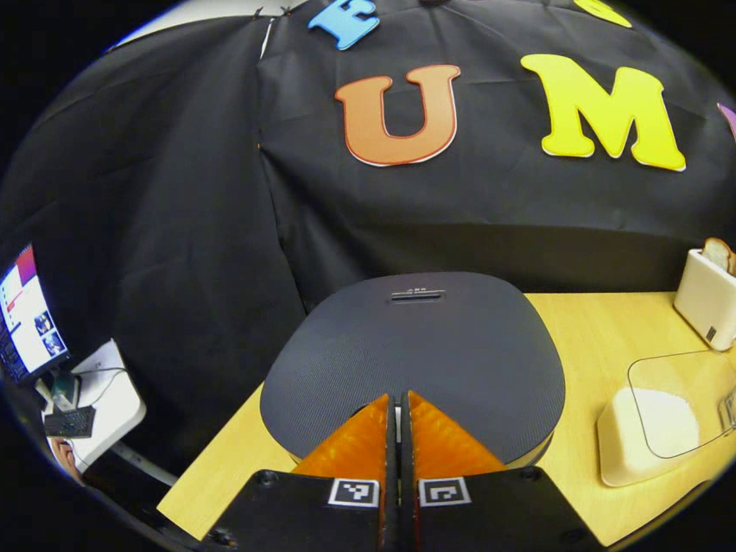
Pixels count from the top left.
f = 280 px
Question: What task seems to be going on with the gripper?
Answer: The gripper appears to be approaching the dark, rounded object on the table in order to interact with it.

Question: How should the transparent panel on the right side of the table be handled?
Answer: Gently, by its edges.

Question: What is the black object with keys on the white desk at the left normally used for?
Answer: It is normally used for typing text and commands into a computer.

Question: Need depth of the spot at pixel x=393, y=352 from the camera. I need it in metres. Number only.
Answer: 0.186

